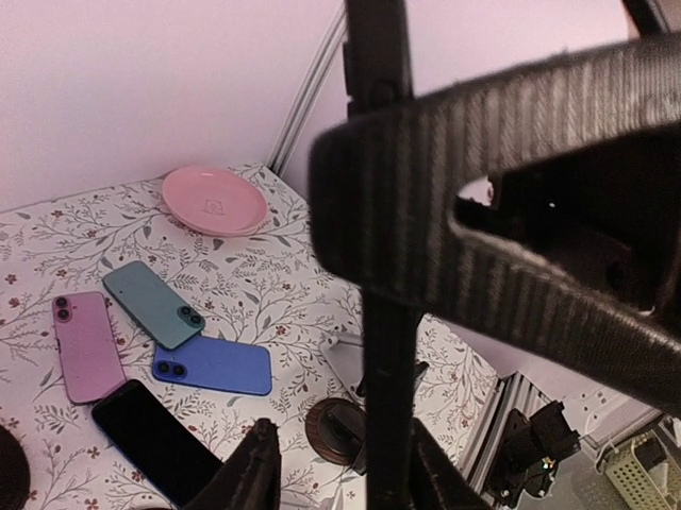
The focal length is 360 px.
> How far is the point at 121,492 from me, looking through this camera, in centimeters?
I'd estimate 24.9 cm.
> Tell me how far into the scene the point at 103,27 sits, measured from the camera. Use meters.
Around 0.354 m.
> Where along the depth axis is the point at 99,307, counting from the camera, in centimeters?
It's about 37.8 cm away.
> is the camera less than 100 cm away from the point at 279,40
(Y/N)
Y
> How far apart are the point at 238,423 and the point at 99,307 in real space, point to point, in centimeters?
Roughly 22.0 cm.
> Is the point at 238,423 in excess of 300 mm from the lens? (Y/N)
Y
